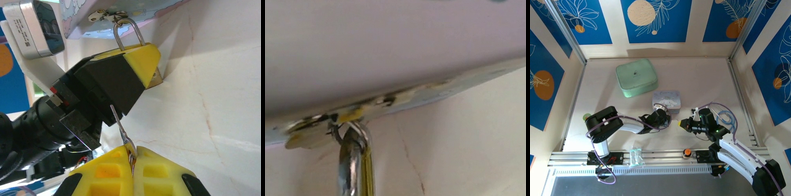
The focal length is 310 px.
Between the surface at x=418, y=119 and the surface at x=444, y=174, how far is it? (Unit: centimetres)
about 2.5 cm

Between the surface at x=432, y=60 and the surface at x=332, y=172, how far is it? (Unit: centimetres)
about 7.5 cm

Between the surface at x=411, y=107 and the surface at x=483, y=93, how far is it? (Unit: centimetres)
about 4.8 cm

